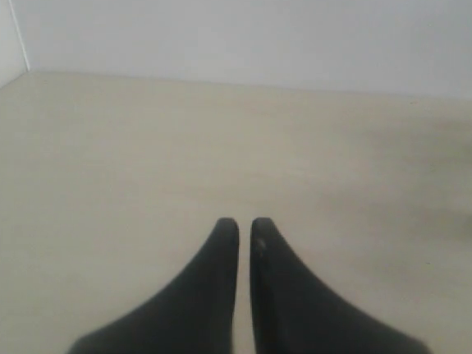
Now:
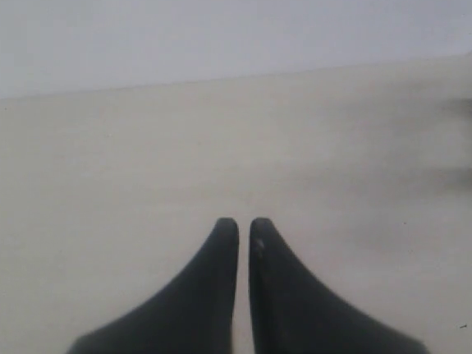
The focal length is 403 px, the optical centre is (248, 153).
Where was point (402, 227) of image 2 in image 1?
[423, 269]
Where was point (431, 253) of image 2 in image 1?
[449, 300]
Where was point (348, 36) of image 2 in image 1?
[392, 65]
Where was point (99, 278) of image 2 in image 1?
[115, 262]
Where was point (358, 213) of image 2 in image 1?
[379, 245]
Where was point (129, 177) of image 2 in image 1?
[156, 168]
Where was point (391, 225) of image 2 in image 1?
[412, 264]
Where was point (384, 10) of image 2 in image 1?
[433, 45]
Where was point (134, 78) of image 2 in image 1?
[173, 70]
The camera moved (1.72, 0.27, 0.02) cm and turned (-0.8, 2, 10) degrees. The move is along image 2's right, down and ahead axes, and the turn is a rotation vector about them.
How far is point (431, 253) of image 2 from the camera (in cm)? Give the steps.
In image 1: (449, 300)
Lens distortion: small
Corrected for the turn = (449, 300) rotated by (0.8, -2, -10) degrees = (452, 256)
Parallax in x = 452 - 431 = 21 px
Pixels from centre = 452 - 248 = 204 px
Depth = (focal length × move right - pixels from centre × move ahead) / parallax = (403 × 1.72 - 204 × 0.02) / 21 = (693.16 - 4.08) / 21 = 689.08 / 21 = 32.8 cm
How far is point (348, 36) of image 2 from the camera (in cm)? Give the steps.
In image 1: (392, 65)
Lens distortion: small
Corrected for the turn = (392, 65) rotated by (0.8, -2, -10) degrees = (359, 38)
Parallax in x = 359 - 348 = 11 px
Pixels from centre = 359 - 248 = 111 px
Depth = (focal length × move right - pixels from centre × move ahead) / parallax = (403 × 1.72 - 111 × 0.02) / 11 = (693.16 - 2.22) / 11 = 690.94 / 11 = 62.8 cm
